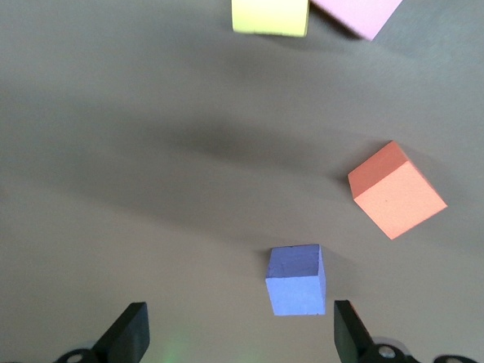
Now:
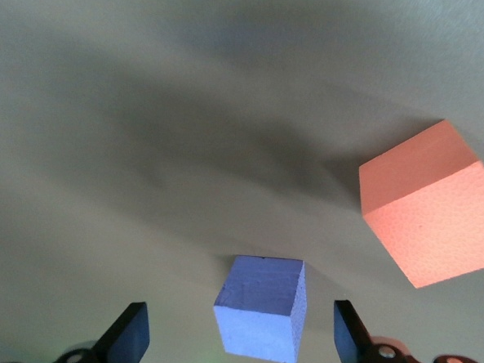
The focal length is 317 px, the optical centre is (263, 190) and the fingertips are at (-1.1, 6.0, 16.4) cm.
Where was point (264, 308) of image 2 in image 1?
[300, 274]
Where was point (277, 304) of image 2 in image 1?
[307, 270]
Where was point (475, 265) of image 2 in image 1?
[420, 218]
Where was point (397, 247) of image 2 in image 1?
[375, 215]
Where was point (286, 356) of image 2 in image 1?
[318, 308]
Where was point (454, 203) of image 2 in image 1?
[400, 185]
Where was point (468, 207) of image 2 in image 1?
[408, 186]
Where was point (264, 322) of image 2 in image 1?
[300, 284]
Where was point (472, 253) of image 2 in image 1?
[416, 212]
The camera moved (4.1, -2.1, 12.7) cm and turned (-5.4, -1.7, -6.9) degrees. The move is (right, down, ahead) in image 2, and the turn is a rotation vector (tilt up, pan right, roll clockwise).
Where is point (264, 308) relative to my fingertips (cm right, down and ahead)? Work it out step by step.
Same point in image 1: (300, 274)
Lens distortion: small
Without the rotation = (300, 274) rotated by (5.4, 1.7, 6.9) degrees = (300, 247)
Parallax in y = 247 − 308 = -61 px
Pixels from centre = 247 − 190 = 57 px
Depth = (focal length × move down − pixels from centre × move ahead) ÷ parallax = (317 × (-2.1) − 57 × 12.7) ÷ (-61) = (-665.7 − 723.9) ÷ (-61) = -1389.6 ÷ (-61) = 22.8 cm
Right of the camera = (x − centre x) × depth ÷ focal length = (264 − 263) × 22.8 ÷ 317 = 0.1 cm
Down from the camera = (y − centre y) × depth ÷ focal length = (308 − 190) × 22.8 ÷ 317 = 8.5 cm
From the fingertips = (right, down, depth) − fingertips = (0.1, 8.5, 22.8) − (-1.1, 6.0, 16.4) = (1.2, 2.5, 6.4) cm
Between the fingers? no
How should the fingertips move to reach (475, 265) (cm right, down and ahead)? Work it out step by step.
Same point in image 1: (420, 218)
Lens distortion: small
Without the rotation = (420, 218) rotated by (5.4, 1.7, 6.9) degrees = (428, 208)
Parallax in y = 208 − 265 = -57 px
Pixels from centre = 208 − 190 = 18 px
Depth = (focal length × move down − pixels from centre × move ahead) ÷ parallax = (317 × (-2.1) − 18 × 12.7) ÷ (-57) = (-665.7 − 228.6) ÷ (-57) = -894.3 ÷ (-57) = 15.7 cm
Right of the camera ≈ 10.7 cm
Down from the camera ≈ 3.8 cm
From the fingertips = (right, down, depth) − fingertips = (10.7, 3.8, 15.7) − (-1.1, 6.0, 16.4) = (11.8, -2.2, -0.7) cm
Between the fingers? no
